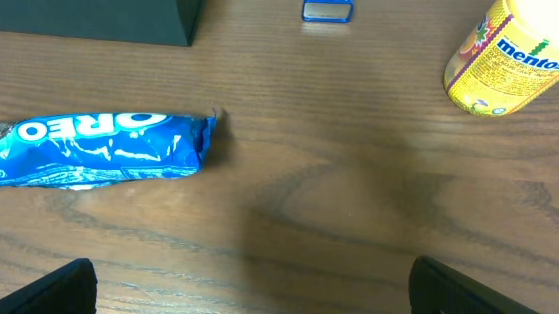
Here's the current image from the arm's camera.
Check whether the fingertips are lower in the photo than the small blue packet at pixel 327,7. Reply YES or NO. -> YES.
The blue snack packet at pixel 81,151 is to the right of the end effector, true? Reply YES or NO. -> NO
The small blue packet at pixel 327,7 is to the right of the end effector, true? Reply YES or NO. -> YES
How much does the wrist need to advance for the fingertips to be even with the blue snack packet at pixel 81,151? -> Around 9.7 cm to go.
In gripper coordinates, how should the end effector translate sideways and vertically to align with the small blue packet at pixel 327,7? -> Move the gripper 6.0 cm right and 7.8 cm up.
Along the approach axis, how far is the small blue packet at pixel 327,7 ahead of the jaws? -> It's 20.8 cm.
